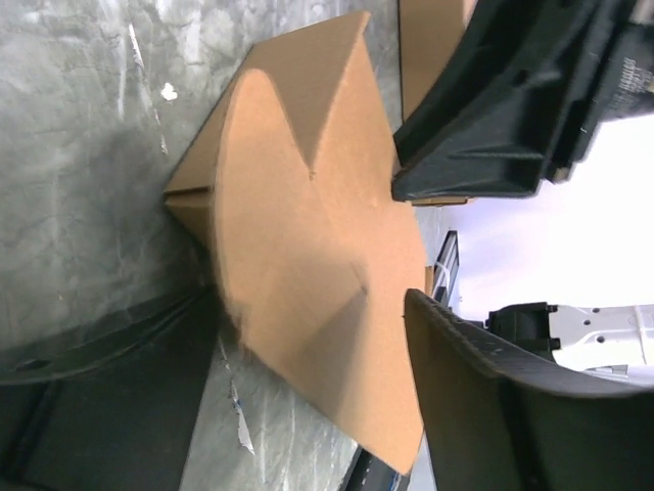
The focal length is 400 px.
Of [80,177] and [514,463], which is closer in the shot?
[514,463]

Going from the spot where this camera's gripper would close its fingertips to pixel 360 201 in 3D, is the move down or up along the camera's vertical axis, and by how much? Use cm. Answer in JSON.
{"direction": "up", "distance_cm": 3.6}

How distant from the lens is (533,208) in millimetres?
690

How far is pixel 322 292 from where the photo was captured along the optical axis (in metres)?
0.121

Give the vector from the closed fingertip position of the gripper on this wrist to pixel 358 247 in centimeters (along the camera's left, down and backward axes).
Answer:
(-1.8, -1.8, -0.2)

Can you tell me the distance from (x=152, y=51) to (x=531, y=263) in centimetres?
74.8

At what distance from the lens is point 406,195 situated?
0.209 metres

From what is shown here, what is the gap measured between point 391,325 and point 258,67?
0.128m

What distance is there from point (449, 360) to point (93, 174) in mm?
107

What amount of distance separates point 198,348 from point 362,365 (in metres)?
0.060

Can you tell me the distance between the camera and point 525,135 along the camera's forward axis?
0.670ft

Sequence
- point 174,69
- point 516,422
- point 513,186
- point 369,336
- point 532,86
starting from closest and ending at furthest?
point 516,422 < point 174,69 < point 369,336 < point 532,86 < point 513,186

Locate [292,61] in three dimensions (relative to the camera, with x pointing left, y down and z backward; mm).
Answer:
(13, -71, -153)

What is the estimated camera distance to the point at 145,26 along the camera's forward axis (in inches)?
4.96

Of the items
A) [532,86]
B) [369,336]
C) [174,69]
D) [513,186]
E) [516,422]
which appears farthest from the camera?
[513,186]

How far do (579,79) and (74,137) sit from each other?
0.664 ft

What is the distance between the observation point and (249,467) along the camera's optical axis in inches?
6.99

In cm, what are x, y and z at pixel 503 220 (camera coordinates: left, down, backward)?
(-32.0, -5.0, -71.9)

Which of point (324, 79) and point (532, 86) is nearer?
point (324, 79)

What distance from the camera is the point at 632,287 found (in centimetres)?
67.7

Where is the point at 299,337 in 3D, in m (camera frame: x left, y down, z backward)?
(0.007, 0.024, -0.110)

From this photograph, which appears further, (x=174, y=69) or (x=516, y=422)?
(x=174, y=69)

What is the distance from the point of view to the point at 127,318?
0.397 ft

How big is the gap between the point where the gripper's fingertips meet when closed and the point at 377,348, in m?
0.041

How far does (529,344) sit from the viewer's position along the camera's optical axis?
0.452 meters

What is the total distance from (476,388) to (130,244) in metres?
0.104

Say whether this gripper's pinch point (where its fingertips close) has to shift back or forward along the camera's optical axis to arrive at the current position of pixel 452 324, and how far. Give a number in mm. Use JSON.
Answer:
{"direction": "back", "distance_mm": 45}
